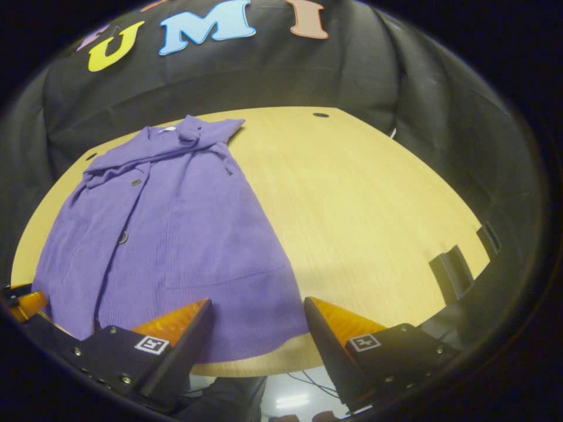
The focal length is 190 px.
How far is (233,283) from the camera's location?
154 mm

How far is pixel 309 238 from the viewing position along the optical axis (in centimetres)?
19.7

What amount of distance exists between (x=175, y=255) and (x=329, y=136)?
403 millimetres

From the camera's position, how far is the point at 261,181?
0.875 feet

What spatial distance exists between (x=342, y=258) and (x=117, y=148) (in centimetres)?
64.6

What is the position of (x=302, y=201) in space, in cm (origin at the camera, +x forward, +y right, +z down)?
(23.7, 2.7, -1.3)

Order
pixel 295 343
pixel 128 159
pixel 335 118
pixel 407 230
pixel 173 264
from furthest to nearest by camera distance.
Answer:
pixel 335 118, pixel 128 159, pixel 407 230, pixel 173 264, pixel 295 343

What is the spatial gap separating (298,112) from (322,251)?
1.812ft

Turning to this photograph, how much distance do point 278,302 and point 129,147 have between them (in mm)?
472

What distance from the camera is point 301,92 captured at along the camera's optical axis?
58.5cm

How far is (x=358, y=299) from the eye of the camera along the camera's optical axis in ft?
0.482

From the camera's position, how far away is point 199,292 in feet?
0.474

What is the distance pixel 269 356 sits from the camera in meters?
0.109

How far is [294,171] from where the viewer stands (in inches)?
11.24

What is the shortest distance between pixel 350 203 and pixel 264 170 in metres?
0.142

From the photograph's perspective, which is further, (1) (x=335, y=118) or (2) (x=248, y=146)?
(1) (x=335, y=118)

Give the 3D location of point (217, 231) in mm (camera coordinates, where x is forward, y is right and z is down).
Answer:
(194, -69, 26)

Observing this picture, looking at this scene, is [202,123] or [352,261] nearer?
[352,261]

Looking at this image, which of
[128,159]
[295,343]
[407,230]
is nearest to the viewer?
[295,343]

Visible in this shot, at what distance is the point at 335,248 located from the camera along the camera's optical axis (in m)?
0.188

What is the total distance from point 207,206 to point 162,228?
0.216 ft

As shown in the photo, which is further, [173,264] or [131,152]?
[131,152]

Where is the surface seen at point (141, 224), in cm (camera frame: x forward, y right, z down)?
(19.7, -18.2, 1.9)
